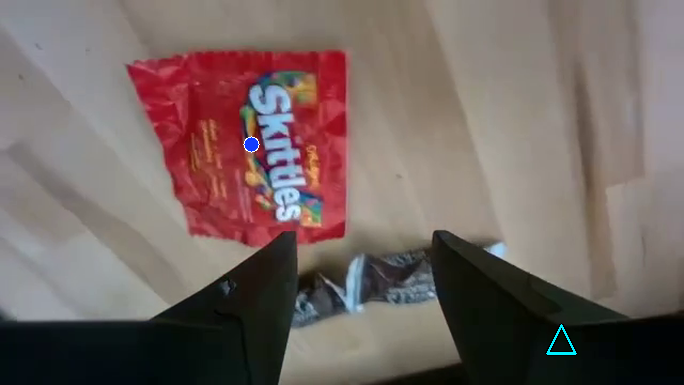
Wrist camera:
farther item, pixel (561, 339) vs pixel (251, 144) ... Pixel (251, 144).
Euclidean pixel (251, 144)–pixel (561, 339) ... 112 mm.
